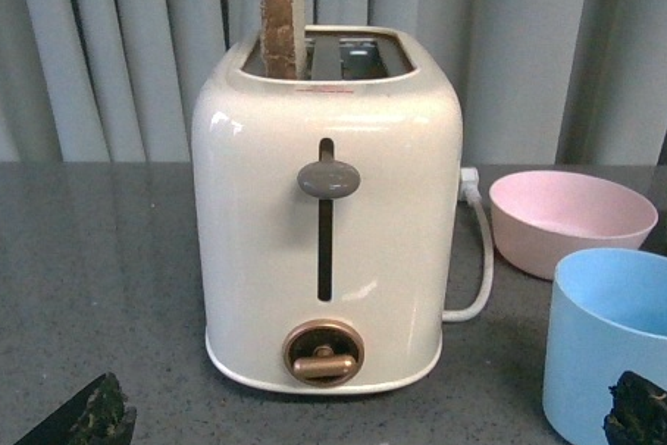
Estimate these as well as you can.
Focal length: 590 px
### If you covered the half of the photo that does show the cup, which half would stay visible, right or left?
left

### Is the cup inside a full-height crop that spans from the image's right edge to the gripper?
yes

### If the image were rotated by two quarter turns, would the pink bowl at [548, 213] sit on the left or right?
left

### Which image half, left or right, should the arm drop a lid in so it is on the other side from the pink bowl at [548, 213]?
left

